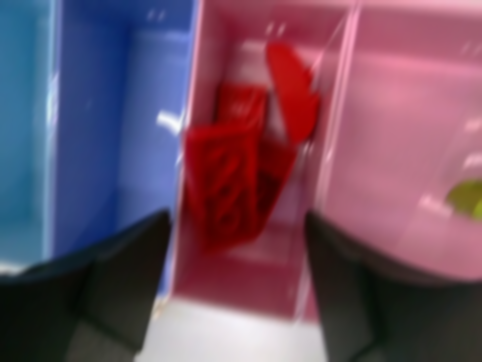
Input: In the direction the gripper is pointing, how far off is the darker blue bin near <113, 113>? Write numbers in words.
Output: nine centimetres
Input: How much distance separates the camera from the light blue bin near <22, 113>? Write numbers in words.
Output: twenty-two centimetres
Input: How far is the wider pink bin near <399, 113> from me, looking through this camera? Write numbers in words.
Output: twenty centimetres
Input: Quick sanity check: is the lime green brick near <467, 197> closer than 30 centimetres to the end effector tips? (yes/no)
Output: yes
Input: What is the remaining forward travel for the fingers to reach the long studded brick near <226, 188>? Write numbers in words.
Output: two centimetres
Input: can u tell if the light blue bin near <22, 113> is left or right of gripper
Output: left
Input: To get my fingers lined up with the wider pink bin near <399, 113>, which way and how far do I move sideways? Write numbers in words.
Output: right by eleven centimetres
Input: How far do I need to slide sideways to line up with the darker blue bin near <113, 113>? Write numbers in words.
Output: left by nine centimetres
